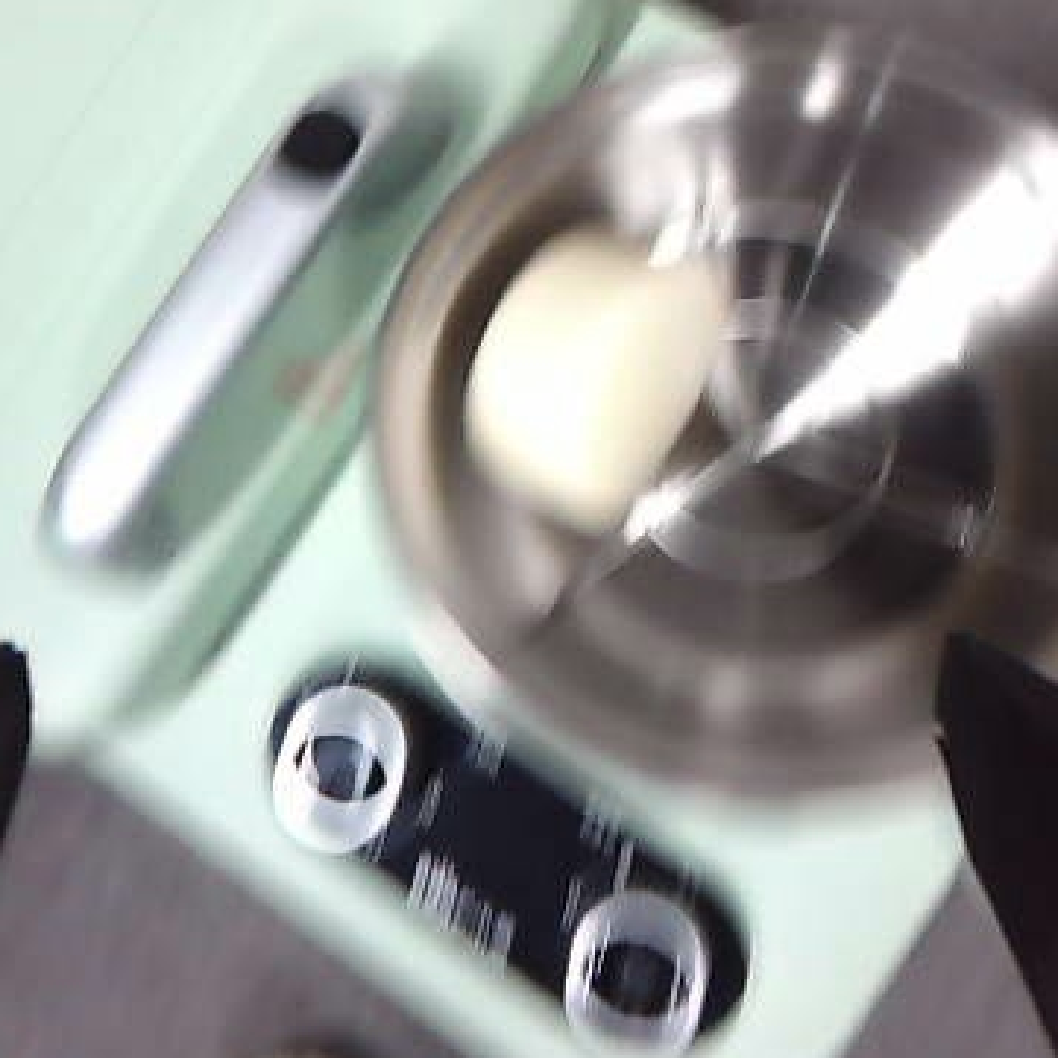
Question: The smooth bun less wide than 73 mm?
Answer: Yes

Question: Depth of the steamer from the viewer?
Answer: 261 mm

